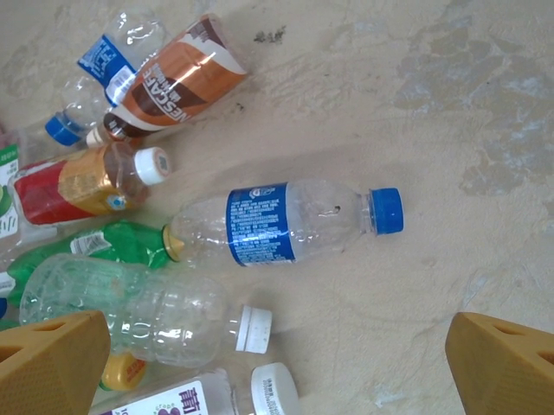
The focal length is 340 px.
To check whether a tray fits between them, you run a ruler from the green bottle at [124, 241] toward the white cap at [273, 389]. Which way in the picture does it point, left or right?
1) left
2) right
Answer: 2)
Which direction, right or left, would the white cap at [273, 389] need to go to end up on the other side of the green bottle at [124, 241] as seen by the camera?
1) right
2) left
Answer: 2)
